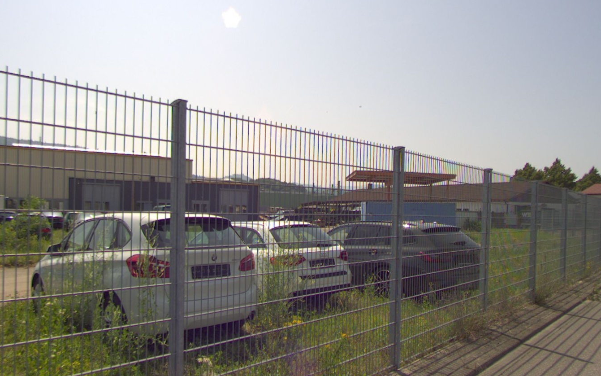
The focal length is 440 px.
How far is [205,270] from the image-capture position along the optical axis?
475 cm

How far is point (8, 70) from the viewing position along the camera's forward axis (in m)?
1.90

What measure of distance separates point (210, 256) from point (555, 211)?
7456 millimetres

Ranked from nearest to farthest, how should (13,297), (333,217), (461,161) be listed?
1. (333,217)
2. (461,161)
3. (13,297)

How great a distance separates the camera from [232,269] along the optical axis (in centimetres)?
500

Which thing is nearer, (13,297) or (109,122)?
(109,122)

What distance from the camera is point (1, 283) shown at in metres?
10.0

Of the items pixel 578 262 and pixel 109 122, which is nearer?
pixel 109 122

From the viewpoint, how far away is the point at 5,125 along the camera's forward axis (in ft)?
6.04

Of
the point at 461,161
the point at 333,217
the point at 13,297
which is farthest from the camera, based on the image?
the point at 13,297

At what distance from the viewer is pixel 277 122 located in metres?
3.12

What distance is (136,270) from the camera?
4303mm

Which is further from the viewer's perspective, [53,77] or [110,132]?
[110,132]

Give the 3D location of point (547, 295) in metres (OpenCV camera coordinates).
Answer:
(4.24, 1.81, 8.18)

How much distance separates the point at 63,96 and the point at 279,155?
59.0 inches

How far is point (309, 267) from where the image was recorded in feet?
21.6

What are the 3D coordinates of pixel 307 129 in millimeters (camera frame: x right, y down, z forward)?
(42, -400, 3249)

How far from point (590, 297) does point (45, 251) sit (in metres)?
9.94

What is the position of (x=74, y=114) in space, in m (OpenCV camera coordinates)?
(-1.10, -0.34, 2.07)

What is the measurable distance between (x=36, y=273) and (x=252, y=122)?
5485 mm

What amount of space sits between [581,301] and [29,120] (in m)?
9.32

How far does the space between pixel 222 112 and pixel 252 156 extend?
367 millimetres

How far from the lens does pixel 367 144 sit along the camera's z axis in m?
3.97
